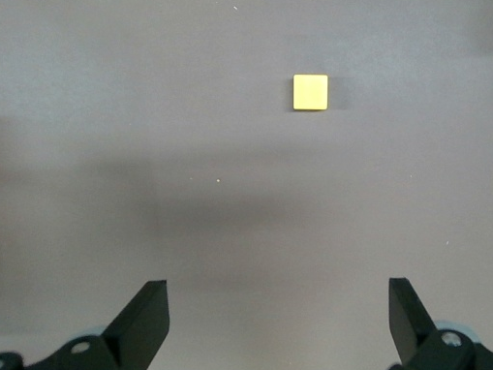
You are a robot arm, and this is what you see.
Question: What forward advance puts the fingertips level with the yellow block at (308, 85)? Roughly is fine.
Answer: Something like 400 millimetres.

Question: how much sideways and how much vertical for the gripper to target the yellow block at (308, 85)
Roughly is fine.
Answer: Move 22 millimetres right and 108 millimetres up to align with the yellow block at (308, 85).

